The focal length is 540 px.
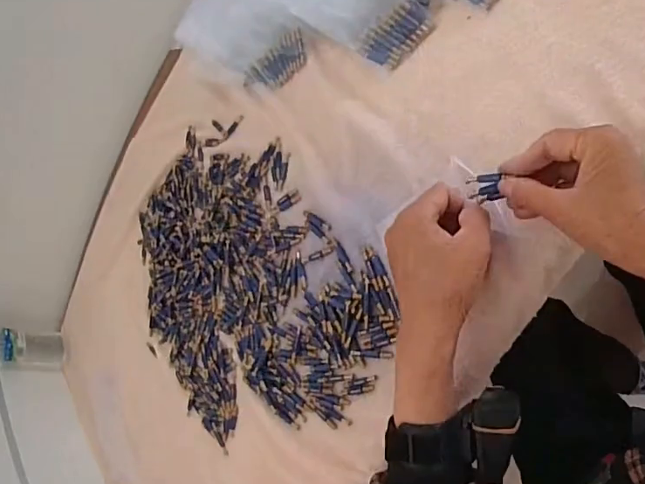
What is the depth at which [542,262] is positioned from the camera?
368 mm

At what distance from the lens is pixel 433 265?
34.2 cm

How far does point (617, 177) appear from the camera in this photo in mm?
277

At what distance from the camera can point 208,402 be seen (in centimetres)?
63.1

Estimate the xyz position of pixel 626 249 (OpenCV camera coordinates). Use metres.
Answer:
(0.173, 0.005, 0.273)

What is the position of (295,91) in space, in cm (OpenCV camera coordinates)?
(-3.5, -16.3, 57.9)

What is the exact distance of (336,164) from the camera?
51.6 cm

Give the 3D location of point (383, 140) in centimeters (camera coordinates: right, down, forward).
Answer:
(5.3, -9.1, 47.9)

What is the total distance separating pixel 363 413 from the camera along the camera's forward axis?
1.533ft

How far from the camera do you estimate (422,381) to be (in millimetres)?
338

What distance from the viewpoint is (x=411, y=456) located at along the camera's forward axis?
0.34 m

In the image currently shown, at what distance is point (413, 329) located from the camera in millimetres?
349
